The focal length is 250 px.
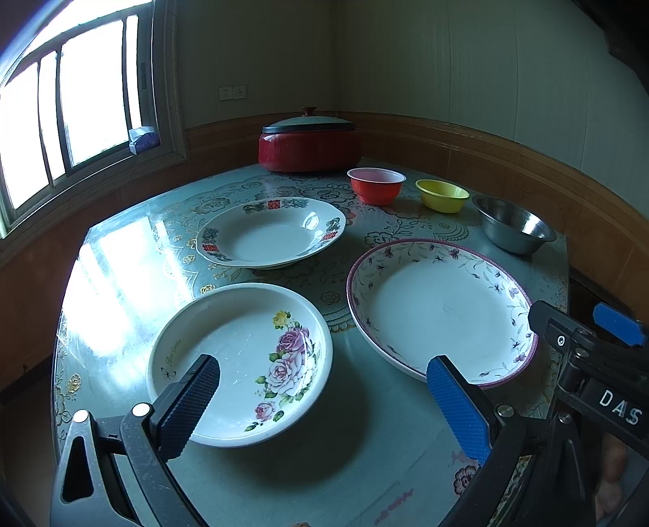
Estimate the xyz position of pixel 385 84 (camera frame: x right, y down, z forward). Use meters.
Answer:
(0.389, -1.255, 1.173)

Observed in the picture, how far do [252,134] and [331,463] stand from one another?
157.4 cm

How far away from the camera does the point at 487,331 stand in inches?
8.04

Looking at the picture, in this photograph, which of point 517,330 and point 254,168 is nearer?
point 517,330

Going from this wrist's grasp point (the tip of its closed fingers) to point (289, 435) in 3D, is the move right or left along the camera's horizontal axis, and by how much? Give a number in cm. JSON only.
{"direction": "left", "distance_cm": 2.4}

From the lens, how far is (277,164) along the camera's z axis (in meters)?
0.630

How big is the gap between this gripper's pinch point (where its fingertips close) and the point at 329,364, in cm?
3.7

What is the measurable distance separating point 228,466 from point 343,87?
199.0cm

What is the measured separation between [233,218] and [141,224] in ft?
1.017

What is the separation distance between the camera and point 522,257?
0.322m

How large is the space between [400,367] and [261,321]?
129 millimetres

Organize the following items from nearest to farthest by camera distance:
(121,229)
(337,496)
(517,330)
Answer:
(337,496) < (517,330) < (121,229)

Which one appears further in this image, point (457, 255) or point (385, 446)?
point (457, 255)

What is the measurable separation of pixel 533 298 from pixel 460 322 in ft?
0.489

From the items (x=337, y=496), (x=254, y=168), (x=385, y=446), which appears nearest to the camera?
(x=337, y=496)

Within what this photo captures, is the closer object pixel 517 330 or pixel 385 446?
pixel 385 446

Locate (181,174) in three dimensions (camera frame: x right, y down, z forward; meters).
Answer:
(-0.780, -0.592, 1.109)

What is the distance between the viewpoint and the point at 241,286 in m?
0.227

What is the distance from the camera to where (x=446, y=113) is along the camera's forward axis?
102.7 centimetres

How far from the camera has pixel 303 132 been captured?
0.570m

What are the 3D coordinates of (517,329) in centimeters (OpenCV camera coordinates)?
(19.8, 4.8, 19.5)

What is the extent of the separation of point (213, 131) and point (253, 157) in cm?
31.7

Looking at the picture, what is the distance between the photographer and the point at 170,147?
98.8 cm

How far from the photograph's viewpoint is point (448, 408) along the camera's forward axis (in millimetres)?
83

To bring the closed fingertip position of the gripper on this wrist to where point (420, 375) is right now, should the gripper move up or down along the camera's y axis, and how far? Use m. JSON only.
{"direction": "down", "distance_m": 0.028}

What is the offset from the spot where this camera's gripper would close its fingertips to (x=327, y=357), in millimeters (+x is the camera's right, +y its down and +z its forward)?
(3, 17, 36)

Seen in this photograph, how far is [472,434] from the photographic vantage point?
62mm
